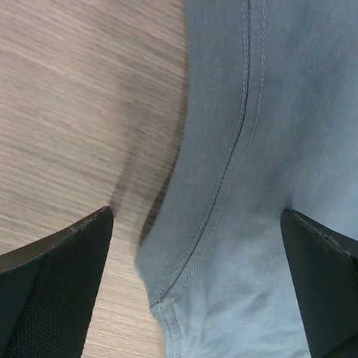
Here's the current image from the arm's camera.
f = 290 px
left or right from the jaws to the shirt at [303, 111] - right
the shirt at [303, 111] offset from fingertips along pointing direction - 26 mm
